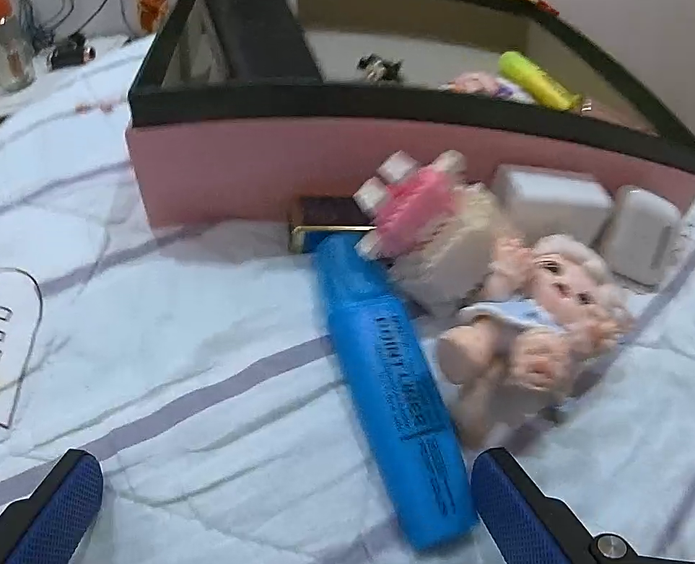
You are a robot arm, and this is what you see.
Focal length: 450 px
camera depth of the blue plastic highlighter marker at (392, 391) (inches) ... 4.7
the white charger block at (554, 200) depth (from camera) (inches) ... 6.1
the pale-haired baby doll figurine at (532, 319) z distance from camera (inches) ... 4.6
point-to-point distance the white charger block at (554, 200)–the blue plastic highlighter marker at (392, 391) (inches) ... 3.8
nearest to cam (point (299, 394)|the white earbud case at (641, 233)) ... point (299, 394)
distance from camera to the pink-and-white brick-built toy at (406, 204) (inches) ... 5.2
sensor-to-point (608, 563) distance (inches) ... 2.3
